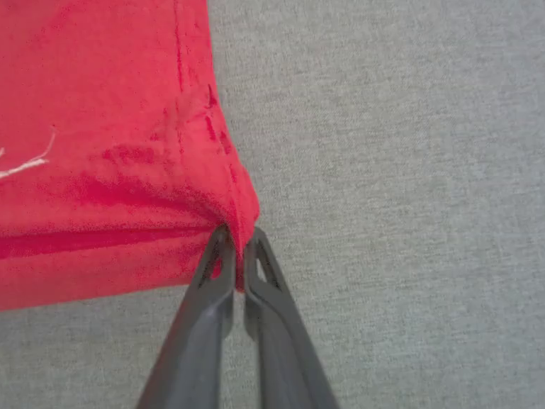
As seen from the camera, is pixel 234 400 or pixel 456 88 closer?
pixel 234 400

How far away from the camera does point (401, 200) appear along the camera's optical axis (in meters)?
0.165

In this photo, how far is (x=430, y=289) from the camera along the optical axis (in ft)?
0.519

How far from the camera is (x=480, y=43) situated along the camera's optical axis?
0.186 m

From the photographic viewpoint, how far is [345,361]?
0.150 metres

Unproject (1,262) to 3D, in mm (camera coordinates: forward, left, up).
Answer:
(139, 119, -26)

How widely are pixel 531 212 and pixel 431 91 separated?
0.229 feet

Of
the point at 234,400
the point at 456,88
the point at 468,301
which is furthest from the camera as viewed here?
the point at 456,88

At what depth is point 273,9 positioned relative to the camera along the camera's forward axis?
0.186 m

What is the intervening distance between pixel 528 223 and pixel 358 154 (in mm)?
79

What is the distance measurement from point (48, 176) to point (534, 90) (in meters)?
0.231

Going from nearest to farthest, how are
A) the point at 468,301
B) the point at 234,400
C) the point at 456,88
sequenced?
the point at 234,400 → the point at 468,301 → the point at 456,88

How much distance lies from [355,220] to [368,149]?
34mm

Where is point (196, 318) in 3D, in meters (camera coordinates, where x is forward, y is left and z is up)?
(0.072, 0.016, -0.024)

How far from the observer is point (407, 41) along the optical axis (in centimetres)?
18.3

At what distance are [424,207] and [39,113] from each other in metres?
0.187

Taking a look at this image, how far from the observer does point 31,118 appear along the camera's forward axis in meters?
0.157

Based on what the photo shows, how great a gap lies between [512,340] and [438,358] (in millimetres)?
31

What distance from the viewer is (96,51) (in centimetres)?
16.8

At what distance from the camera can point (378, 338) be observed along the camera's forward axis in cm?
15.3

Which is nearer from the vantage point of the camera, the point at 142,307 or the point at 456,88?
the point at 142,307

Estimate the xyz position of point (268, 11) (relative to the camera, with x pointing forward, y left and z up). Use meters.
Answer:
(0.185, 0.002, 0.102)

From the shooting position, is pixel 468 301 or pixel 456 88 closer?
pixel 468 301
